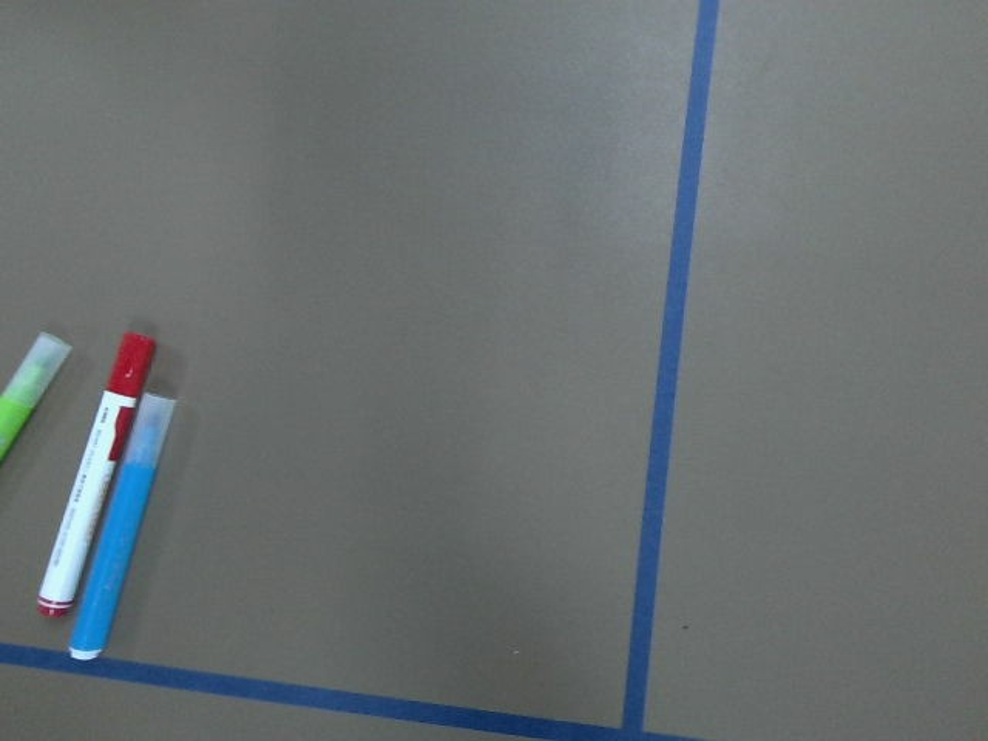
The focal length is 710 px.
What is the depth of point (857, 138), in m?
0.366
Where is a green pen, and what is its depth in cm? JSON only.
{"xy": [42, 362], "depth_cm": 35.9}
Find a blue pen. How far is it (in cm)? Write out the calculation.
Position in the image: (139, 470)
Edge pixels: (83, 659), (159, 396)
Apparent span = √((159 − 83)² + (659 − 396)²) = 274 px
Real span ≈ 13.1 cm
Depth = focal length × real span ÷ apparent span = 710 × 13.1 ÷ 274 = 33.9 cm
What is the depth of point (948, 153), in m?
0.364
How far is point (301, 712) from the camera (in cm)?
35.0
